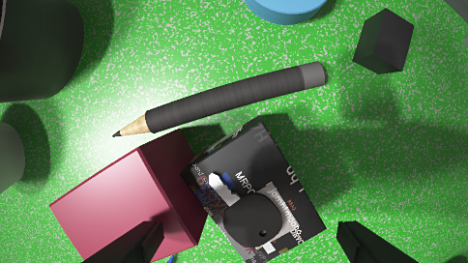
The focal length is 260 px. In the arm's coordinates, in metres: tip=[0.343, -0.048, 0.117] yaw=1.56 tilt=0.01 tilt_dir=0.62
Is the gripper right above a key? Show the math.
Key: at (248, 215)
Where the gripper would land: (249, 209)
Error right in the image ~ -0.001 m
Error up in the image ~ -0.003 m
Image right, in the arm's axes = (cos(yaw), sin(yaw)) = (cos(1.56), sin(1.56)) = (0.011, 1.000)
Image up, in the arm's axes = (-sin(yaw), cos(yaw)) = (-1.000, 0.011)
Move = error right * image right + error up * image up = -0.001 * (0.011, 1.000) + (-0.003) * (-1.000, 0.011) = (0.003, -0.001) m
Goal = tip + move = (0.343, -0.048) + (0.003, -0.001) = (0.346, -0.049) m
Length of the move = sqrt(0.003**2 + (-0.001)**2) = 0.003 m
Lined up (within 0.02 m)? 0.003 < 0.02, so yes
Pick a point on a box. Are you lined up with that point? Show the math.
Box: at (254, 174)
Where the gripper would land: (249, 209)
Error right in the image ~ 0.003 m
Error up in the image ~ 0.016 m
Image right, in the arm's axes = (cos(yaw), sin(yaw)) = (cos(1.56), sin(1.56)) = (0.011, 1.000)
Image up, in the arm's axes = (-sin(yaw), cos(yaw)) = (-1.000, 0.011)
Move = error right * image right + error up * image up = 0.003 * (0.011, 1.000) + 0.016 * (-1.000, 0.011) = (-0.016, 0.003) m
Goal = tip + move = (0.343, -0.048) + (-0.016, 0.003) = (0.327, -0.045) m
Length of the move = sqrt((-0.016)**2 + 0.003**2) = 0.016 m
Lined up (within 0.02 m)? 0.016 < 0.02, so yes
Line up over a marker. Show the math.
Marker: at (227, 98)
Where the gripper would land: (249, 209)
Error right in the image ~ -0.013 m
Error up in the image ~ 0.053 m
Image right, in the arm's axes = (cos(yaw), sin(yaw)) = (cos(1.56), sin(1.56)) = (0.011, 1.000)
Image up, in the arm's axes = (-sin(yaw), cos(yaw)) = (-1.000, 0.011)
Move = error right * image right + error up * image up = -0.013 * (0.011, 1.000) + 0.053 * (-1.000, 0.011) = (-0.053, -0.012) m
Goal = tip + move = (0.343, -0.048) + (-0.053, -0.012) = (0.290, -0.060) m
Length of the move = sqrt((-0.053)**2 + (-0.012)**2) = 0.054 m
Lined up already (within 0.02 m)? 0.054 >= 0.02, so no
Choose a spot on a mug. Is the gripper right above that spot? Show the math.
Mug: at (22, 47)
Where the gripper would land: (249, 209)
Error right in the image ~ -0.124 m
Error up in the image ~ 0.092 m
Image right, in the arm's axes = (cos(yaw), sin(yaw)) = (cos(1.56), sin(1.56)) = (0.011, 1.000)
Image up, in the arm's axes = (-sin(yaw), cos(yaw)) = (-1.000, 0.011)
Move = error right * image right + error up * image up = -0.124 * (0.011, 1.000) + 0.092 * (-1.000, 0.011) = (-0.093, -0.123) m
Goal = tip + move = (0.343, -0.048) + (-0.093, -0.123) = (0.250, -0.171) m
Length of the move = sqrt((-0.093)**2 + (-0.123)**2) = 0.154 m
Lined up (within 0.02 m)? 0.154 >= 0.02, so no
